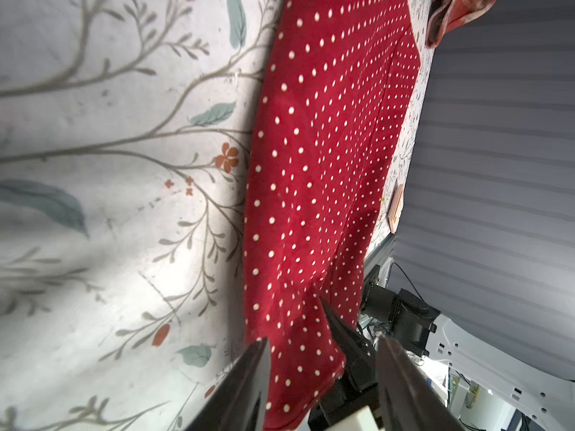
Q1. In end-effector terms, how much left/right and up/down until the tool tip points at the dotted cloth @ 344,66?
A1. Right: 1.9 centimeters, then up: 10.0 centimeters.

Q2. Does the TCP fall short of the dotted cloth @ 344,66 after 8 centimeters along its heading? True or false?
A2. True.

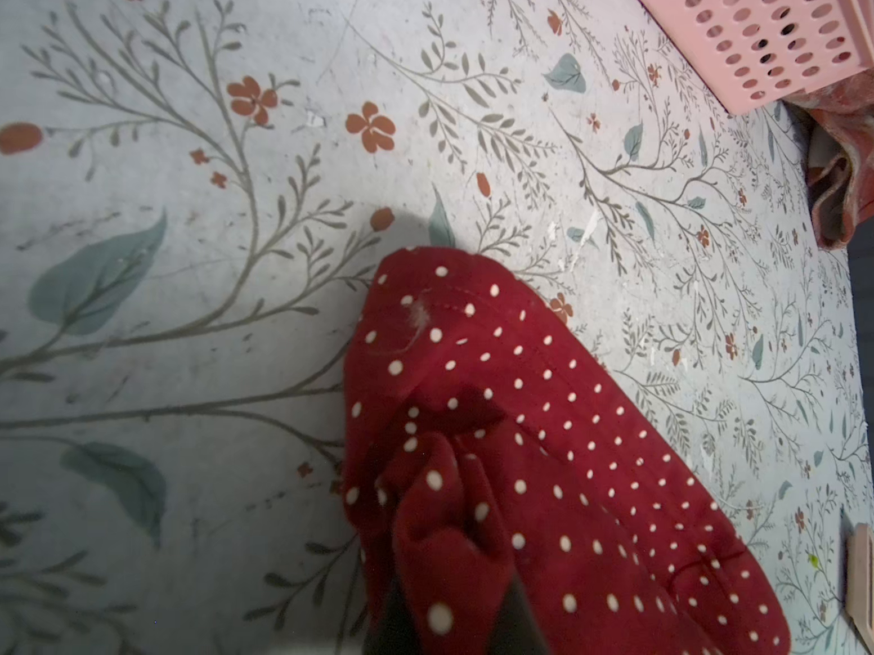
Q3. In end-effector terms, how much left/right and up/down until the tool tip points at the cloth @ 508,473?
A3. Right: 1.7 centimeters, then up: 0.1 centimeters.

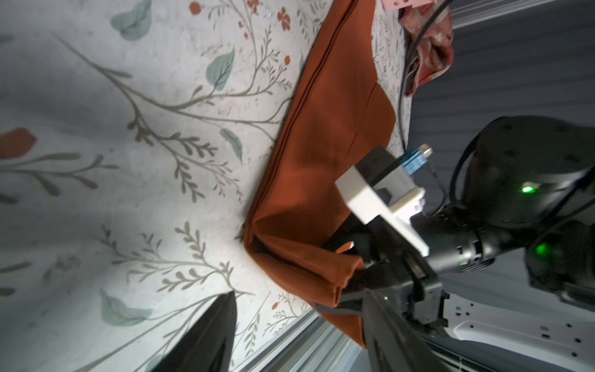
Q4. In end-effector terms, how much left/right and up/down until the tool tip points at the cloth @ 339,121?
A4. Right: 5.4 centimeters, then up: 3.7 centimeters.

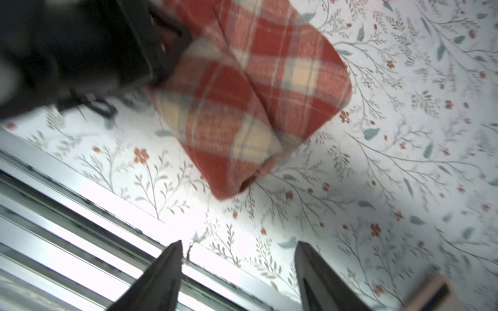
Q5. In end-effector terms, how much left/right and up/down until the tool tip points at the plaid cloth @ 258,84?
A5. Right: 1.8 centimeters, then up: 6.0 centimeters.

